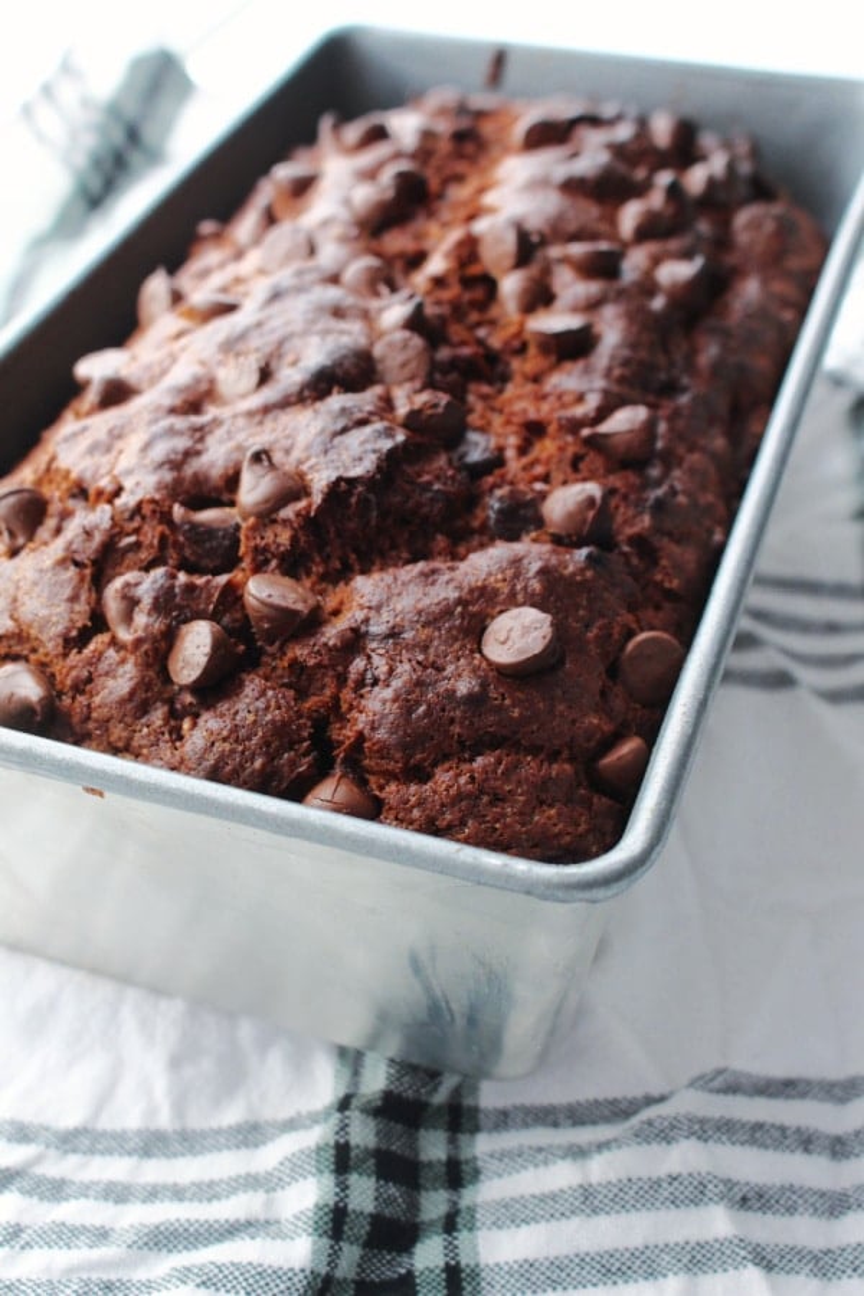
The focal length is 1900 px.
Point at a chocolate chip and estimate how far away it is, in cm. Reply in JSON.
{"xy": [520, 641], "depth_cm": 25.7}
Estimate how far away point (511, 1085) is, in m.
0.277
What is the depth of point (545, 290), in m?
0.312
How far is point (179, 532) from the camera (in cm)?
27.2
